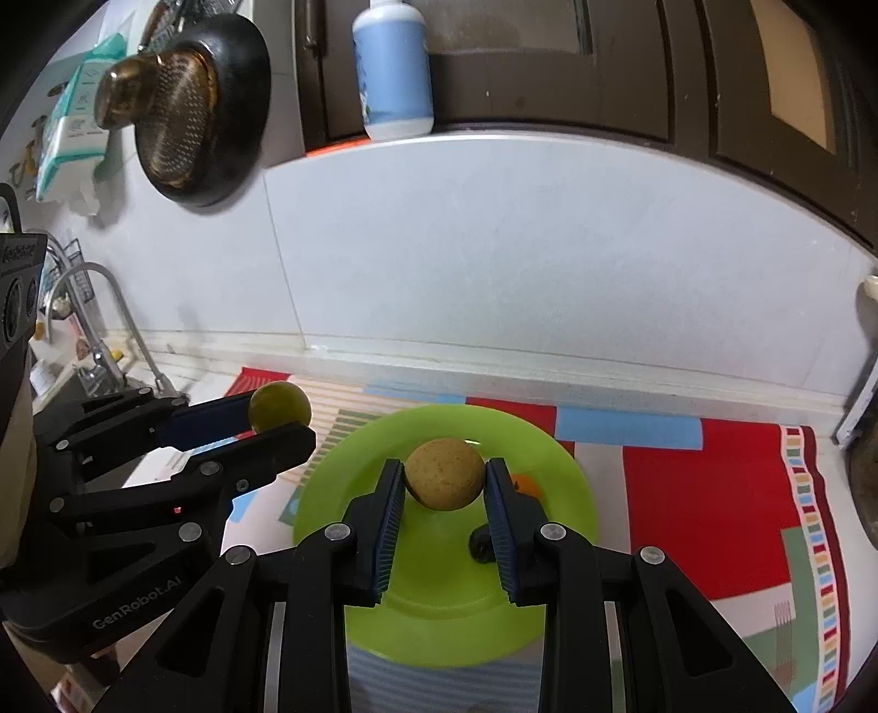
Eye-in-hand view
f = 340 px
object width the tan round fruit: 26 mm
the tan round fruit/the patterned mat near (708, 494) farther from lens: The patterned mat
